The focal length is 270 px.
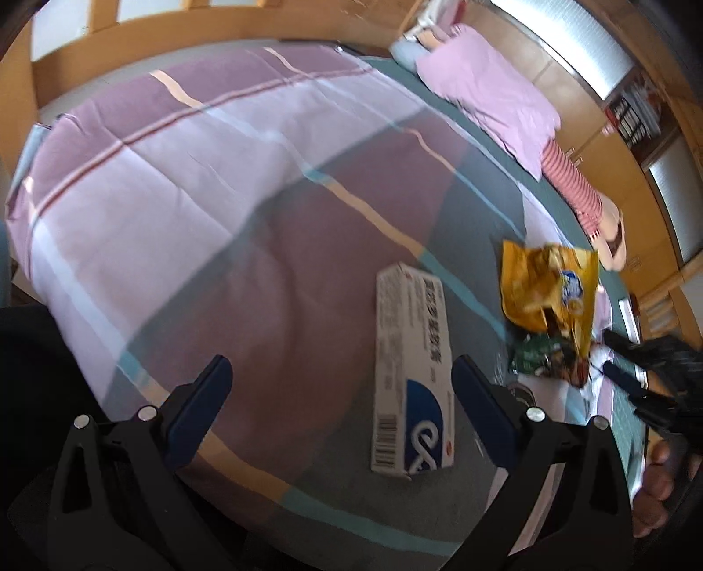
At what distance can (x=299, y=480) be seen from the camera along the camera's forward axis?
118mm

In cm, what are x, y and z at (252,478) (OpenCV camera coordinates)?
(-4.6, 10.4, 11.0)

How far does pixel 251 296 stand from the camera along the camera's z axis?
155mm

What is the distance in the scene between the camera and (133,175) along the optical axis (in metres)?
0.155

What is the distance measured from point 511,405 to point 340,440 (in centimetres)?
10.1

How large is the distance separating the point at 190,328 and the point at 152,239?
6.8cm

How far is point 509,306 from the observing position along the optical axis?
239mm

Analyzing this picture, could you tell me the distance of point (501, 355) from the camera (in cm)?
21.7

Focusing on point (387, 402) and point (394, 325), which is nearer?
point (387, 402)

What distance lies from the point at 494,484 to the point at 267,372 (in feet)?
0.688

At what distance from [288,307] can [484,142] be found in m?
0.637

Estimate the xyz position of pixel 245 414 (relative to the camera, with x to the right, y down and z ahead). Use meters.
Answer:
(-0.050, 0.070, 0.125)

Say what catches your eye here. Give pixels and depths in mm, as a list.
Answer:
- yellow bag (549, 286): 205 mm
- bed (185, 176): 174 mm
- white box (407, 374): 148 mm

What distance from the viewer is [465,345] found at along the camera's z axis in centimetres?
20.4

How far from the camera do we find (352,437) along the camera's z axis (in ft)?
0.459

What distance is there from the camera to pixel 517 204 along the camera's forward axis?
0.412 m

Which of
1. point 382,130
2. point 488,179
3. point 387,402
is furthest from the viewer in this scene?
point 488,179

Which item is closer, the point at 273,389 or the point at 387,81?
the point at 273,389
